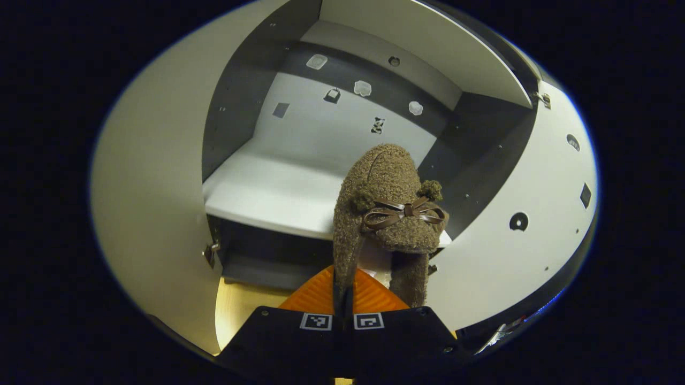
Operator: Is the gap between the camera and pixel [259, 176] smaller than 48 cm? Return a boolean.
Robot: true
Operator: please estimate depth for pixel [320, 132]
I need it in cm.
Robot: Its depth is about 39.4 cm.
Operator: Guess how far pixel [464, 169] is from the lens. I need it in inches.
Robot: Maybe 13.5 in.
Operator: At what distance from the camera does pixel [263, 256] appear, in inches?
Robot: Roughly 14.2 in from the viewpoint.
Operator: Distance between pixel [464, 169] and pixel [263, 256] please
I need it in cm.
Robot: Looks like 55.1 cm.
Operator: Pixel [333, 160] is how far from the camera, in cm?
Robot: Its depth is about 44.8 cm.
